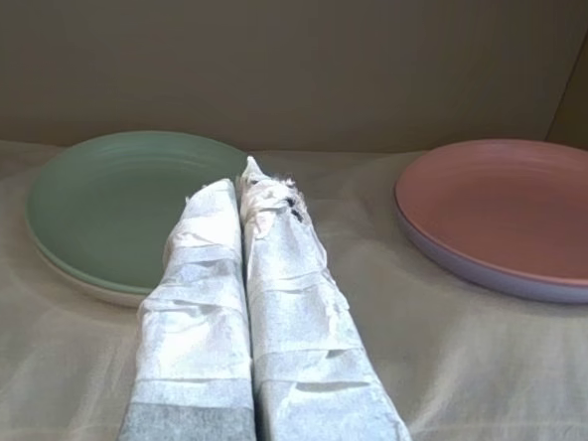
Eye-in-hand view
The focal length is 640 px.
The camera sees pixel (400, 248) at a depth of 47.4 centimeters.
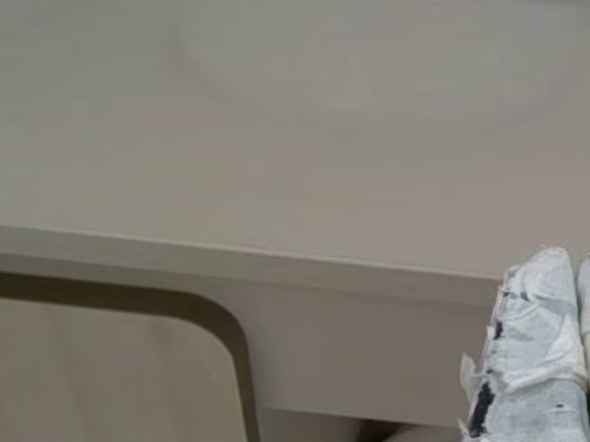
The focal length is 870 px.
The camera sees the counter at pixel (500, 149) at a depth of 38.7 centimeters.
